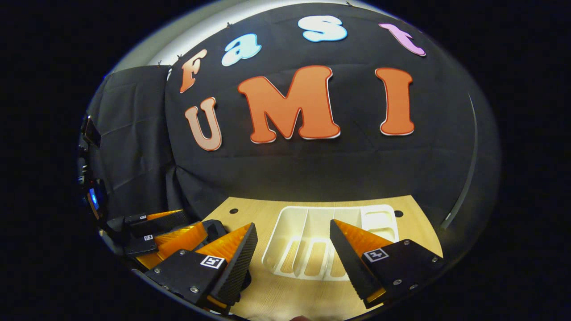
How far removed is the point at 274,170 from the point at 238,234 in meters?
0.54

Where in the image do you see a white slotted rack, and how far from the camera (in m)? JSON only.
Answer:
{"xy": [285, 239], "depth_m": 0.454}

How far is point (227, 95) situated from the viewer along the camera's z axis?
0.52 metres

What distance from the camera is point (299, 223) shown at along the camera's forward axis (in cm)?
46.5

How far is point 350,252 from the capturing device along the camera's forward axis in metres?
0.08

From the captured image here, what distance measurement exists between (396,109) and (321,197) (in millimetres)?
559

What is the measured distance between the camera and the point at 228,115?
1.860ft

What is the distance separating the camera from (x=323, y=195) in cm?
66.0

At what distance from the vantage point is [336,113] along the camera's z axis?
0.44 m

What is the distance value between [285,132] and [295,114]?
0.09 m

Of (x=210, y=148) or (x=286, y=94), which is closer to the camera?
(x=286, y=94)

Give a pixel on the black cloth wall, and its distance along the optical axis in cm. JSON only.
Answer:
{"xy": [312, 169], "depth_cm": 59.3}

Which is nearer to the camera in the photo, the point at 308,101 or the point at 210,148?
the point at 308,101

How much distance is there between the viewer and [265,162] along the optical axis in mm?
642

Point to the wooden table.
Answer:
(276, 294)

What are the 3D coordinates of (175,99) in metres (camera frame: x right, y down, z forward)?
(-0.649, -0.430, 0.559)

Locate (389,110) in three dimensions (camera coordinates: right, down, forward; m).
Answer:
(0.360, -0.213, 0.365)

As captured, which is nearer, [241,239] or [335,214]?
[241,239]

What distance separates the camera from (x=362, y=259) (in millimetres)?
65

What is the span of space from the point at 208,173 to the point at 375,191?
904mm
